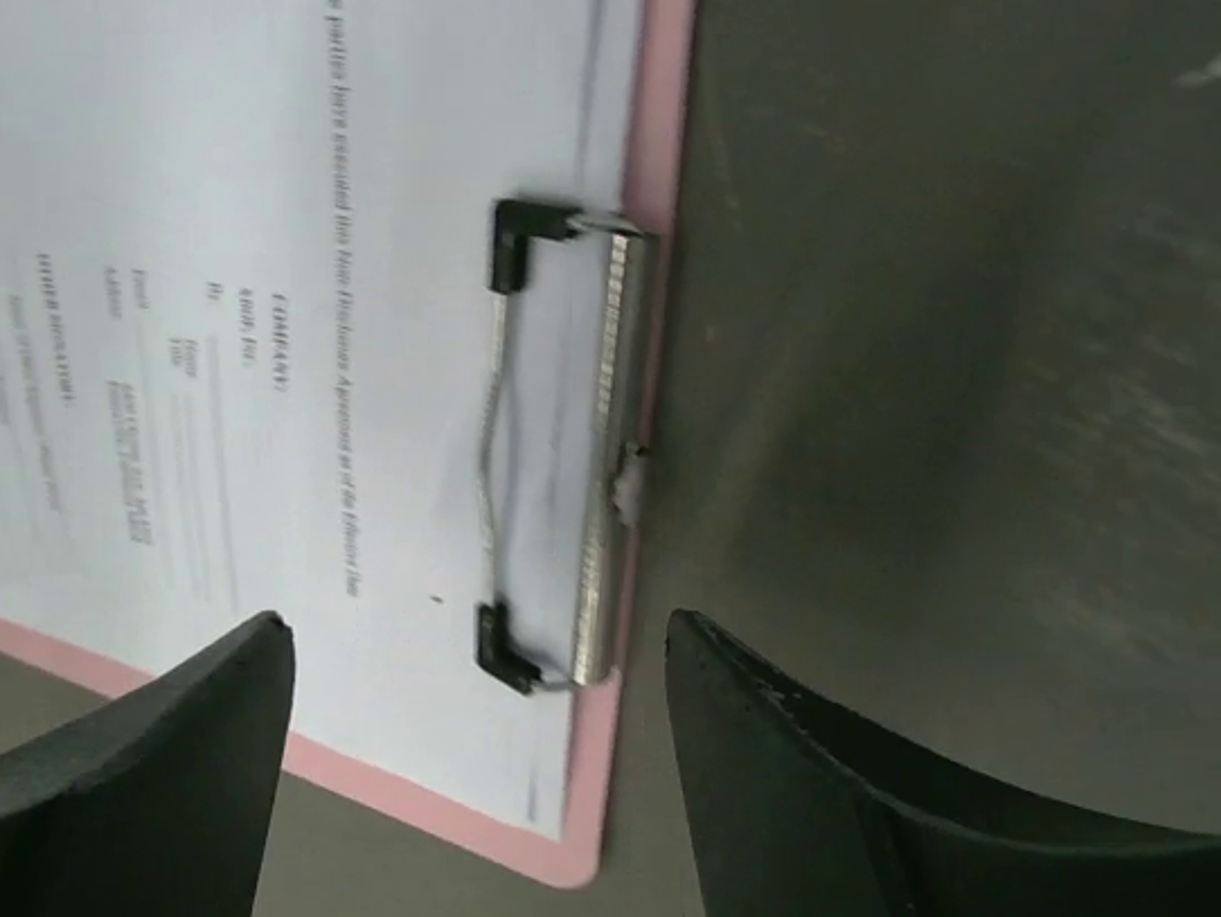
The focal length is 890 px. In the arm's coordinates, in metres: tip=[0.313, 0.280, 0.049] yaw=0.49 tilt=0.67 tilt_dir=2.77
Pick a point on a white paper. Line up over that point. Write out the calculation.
White paper: at (136, 300)
Where the gripper would land: (555, 558)
Error right in the picture ~ -0.105 m
Error up in the picture ~ 0.043 m
Picture right, in the arm's axes = (cos(yaw), sin(yaw)) = (cos(0.49), sin(0.49)) = (0.882, 0.471)
Picture up, in the arm's axes = (-sin(yaw), cos(yaw)) = (-0.471, 0.882)
Move = error right * picture right + error up * picture up = -0.105 * (0.882, 0.471) + 0.043 * (-0.471, 0.882) = (-0.113, -0.012) m
Goal = tip + move = (0.313, 0.280) + (-0.113, -0.012) = (0.200, 0.268) m
Distance to move = sqrt((-0.113)**2 + (-0.012)**2) = 0.114 m
Already lined up (within 0.02 m)? 0.114 >= 0.02, so no
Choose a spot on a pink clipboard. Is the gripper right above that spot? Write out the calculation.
Pink clipboard: at (568, 861)
Where the gripper would land: (555, 558)
Error right in the picture ~ 0.004 m
Error up in the picture ~ -0.079 m
Picture right, in the arm's axes = (cos(yaw), sin(yaw)) = (cos(0.49), sin(0.49)) = (0.882, 0.471)
Picture up, in the arm's axes = (-sin(yaw), cos(yaw)) = (-0.471, 0.882)
Move = error right * picture right + error up * picture up = 0.004 * (0.882, 0.471) + (-0.079) * (-0.471, 0.882) = (0.041, -0.068) m
Goal = tip + move = (0.313, 0.280) + (0.041, -0.068) = (0.354, 0.212) m
Distance to move = sqrt(0.041**2 + (-0.068)**2) = 0.079 m
Lined up (within 0.02 m)? 0.079 >= 0.02, so no
